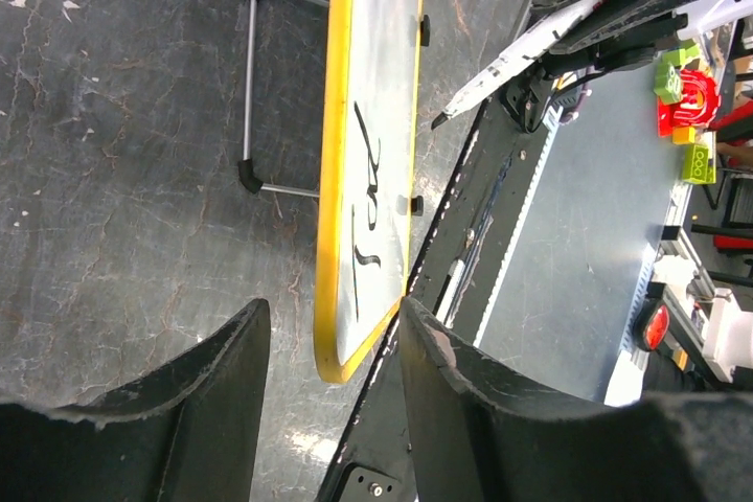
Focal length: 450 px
(1) Please estimate the fingertips' distance from the white marker near (526, 49).
a. 1.1 cm
b. 5.2 cm
c. 11.3 cm
d. 2.4 cm
Solution: c. 11.3 cm
